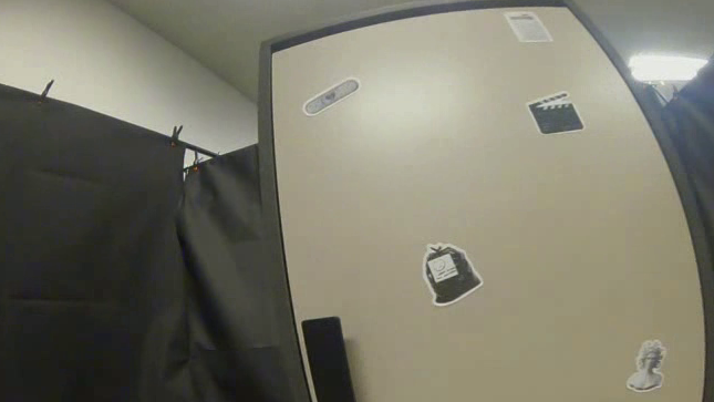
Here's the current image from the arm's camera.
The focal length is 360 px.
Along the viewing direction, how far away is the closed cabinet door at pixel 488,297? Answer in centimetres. Somewhere near 24.2 centimetres.
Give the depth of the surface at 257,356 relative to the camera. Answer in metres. Around 0.860 metres.
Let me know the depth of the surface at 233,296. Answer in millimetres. 983 millimetres, roughly.
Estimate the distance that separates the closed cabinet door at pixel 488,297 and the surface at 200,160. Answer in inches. Best guess: 61.8 inches.
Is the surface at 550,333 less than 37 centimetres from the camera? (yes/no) Yes.
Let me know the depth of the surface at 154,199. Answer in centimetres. Maybe 116.6 centimetres.
